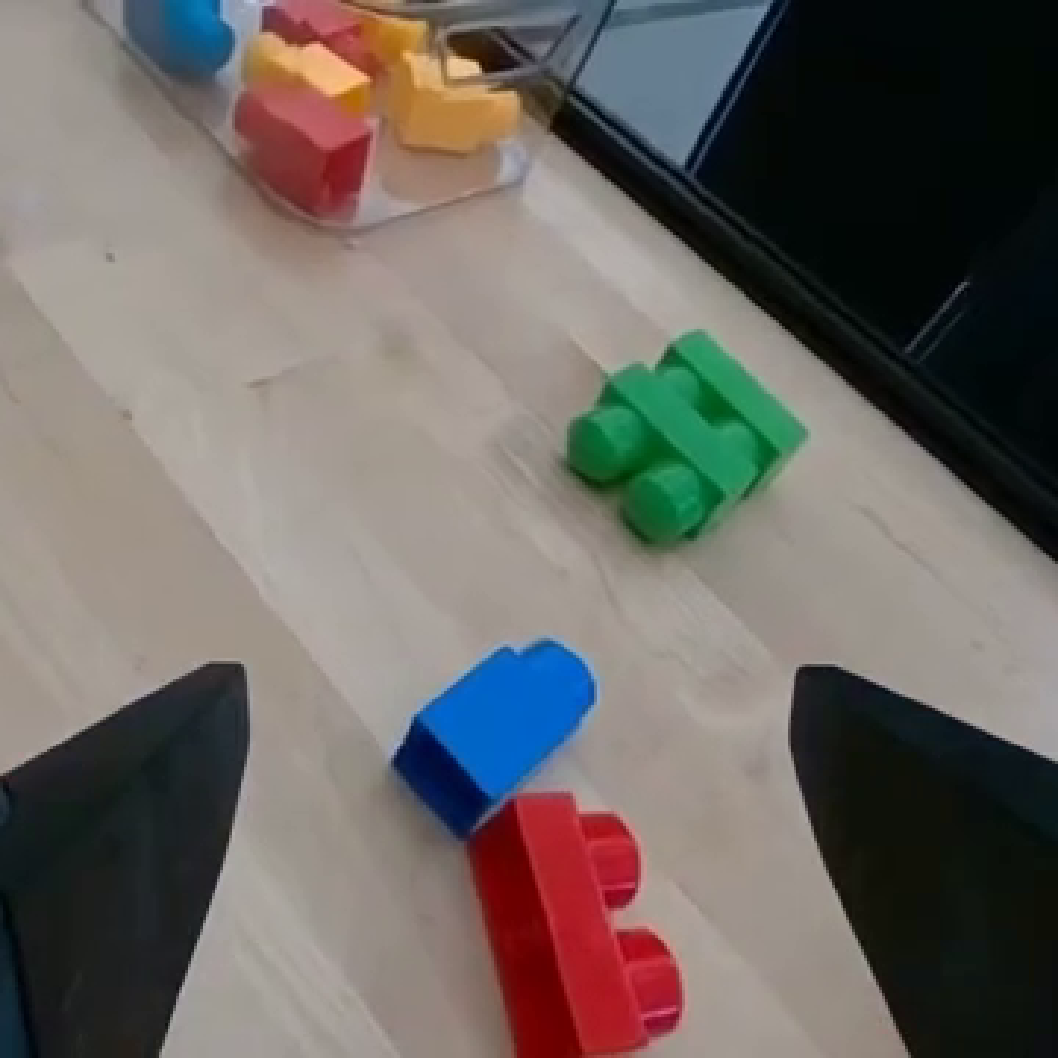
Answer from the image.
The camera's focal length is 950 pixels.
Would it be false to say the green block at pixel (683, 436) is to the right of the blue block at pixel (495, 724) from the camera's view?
no
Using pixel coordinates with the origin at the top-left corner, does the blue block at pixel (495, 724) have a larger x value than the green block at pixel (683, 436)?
no
